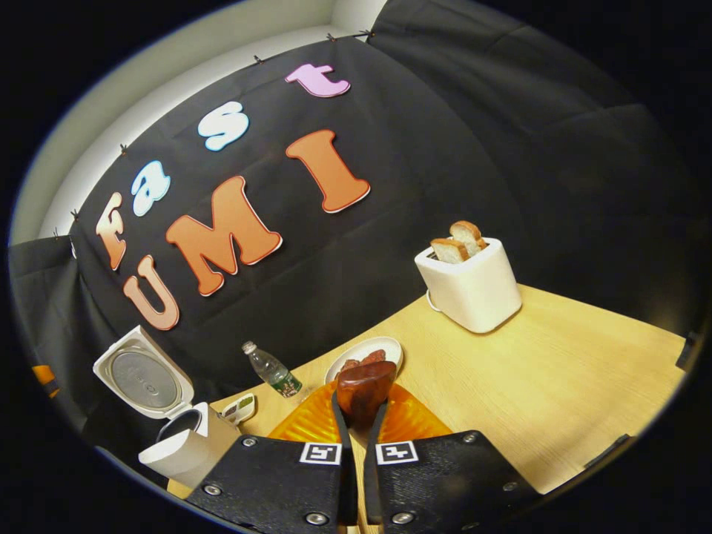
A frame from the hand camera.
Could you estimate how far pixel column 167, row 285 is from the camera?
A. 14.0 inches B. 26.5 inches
B

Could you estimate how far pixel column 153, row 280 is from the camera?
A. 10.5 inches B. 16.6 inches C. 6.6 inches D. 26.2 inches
D

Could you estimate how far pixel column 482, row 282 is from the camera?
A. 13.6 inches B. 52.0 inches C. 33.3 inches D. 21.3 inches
A

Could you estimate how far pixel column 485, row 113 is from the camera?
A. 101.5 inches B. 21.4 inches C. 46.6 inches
B

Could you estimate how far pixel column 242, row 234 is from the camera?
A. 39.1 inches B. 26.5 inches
B

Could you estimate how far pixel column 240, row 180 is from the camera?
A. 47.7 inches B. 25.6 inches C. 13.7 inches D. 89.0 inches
B

